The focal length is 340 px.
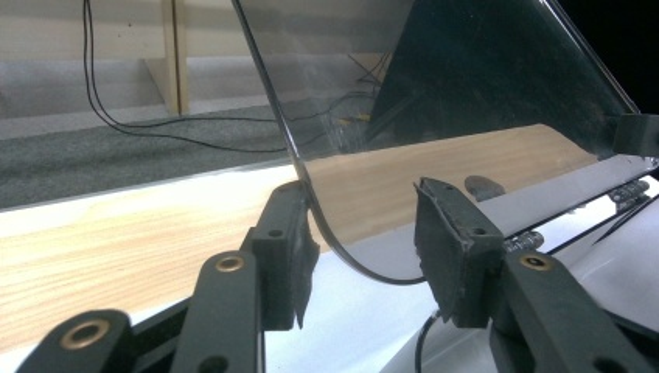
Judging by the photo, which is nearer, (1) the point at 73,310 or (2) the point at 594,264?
(1) the point at 73,310

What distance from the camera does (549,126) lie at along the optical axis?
0.641ft

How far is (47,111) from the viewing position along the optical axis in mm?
1152

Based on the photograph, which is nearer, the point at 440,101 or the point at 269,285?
the point at 269,285

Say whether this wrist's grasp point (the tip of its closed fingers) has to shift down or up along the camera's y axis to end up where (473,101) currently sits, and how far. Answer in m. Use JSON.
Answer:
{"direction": "up", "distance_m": 0.056}

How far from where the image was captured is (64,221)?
205 mm

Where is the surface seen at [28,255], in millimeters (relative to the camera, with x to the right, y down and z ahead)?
(-167, 38, 185)

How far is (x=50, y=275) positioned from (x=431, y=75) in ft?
0.767

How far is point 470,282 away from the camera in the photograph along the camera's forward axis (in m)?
0.073

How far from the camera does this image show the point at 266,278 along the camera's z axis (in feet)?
0.245

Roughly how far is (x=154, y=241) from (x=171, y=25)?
43.62 inches

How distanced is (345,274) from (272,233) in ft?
0.443

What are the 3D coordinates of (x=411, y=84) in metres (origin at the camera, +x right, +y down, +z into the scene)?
(0.043, -0.054, 0.179)

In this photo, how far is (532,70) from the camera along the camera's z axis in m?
0.204

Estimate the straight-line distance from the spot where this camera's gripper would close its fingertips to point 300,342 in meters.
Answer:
0.092

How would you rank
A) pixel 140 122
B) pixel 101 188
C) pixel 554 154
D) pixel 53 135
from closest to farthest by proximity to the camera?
pixel 554 154 → pixel 101 188 → pixel 53 135 → pixel 140 122

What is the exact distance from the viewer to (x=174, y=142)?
1214 millimetres

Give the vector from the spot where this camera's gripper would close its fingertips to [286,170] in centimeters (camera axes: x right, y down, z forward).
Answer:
(-4.7, -2.2, 17.8)

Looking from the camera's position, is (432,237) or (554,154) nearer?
(432,237)

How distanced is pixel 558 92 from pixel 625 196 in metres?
0.071

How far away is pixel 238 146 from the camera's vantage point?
128.5 cm

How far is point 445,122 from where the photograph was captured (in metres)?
0.176

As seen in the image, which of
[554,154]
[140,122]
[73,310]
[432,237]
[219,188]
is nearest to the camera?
[432,237]

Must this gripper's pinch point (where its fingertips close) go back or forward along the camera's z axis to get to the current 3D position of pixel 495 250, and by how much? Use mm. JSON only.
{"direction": "back", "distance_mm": 41}

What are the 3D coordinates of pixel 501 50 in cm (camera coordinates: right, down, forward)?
(10.4, -8.3, 20.5)

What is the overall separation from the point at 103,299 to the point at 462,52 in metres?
0.243

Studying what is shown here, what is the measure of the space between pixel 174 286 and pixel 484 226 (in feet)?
0.570
